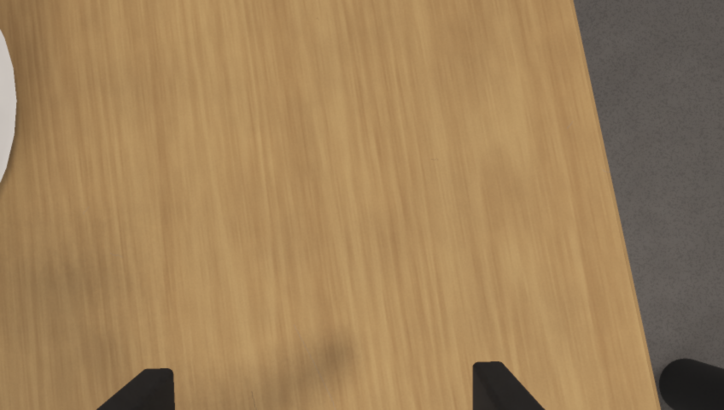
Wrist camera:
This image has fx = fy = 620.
i need the depth for the point at x=196, y=59
A. 28.3 cm B. 9.8 cm C. 19.8 cm D. 13.9 cm

A

From the point at x=317, y=96, how far is the point at x=341, y=32?
A. 5.5 cm B. 3.1 cm

B

At what distance from the camera does the point at x=227, y=300 appear?
A. 40.2 cm B. 60.2 cm C. 26.9 cm

C

distance from the point at x=227, y=300 to the point at x=184, y=330?
A. 8.4 cm B. 1.2 cm C. 2.3 cm D. 4.4 cm

C

please estimate depth for the point at x=317, y=96
A. 6.6 cm B. 10.6 cm C. 17.1 cm D. 27.5 cm

D

What distance separates the point at x=341, y=32 from the camera?
A. 3.0 cm B. 6.4 cm C. 27.8 cm D. 13.3 cm

C

What's the distance from my viewpoint to the point at x=184, y=330?
A. 26.9 cm B. 15.9 cm

A

Depth to the point at x=342, y=56, please.
A. 27.6 cm B. 274.8 cm C. 59.4 cm D. 127.8 cm

A

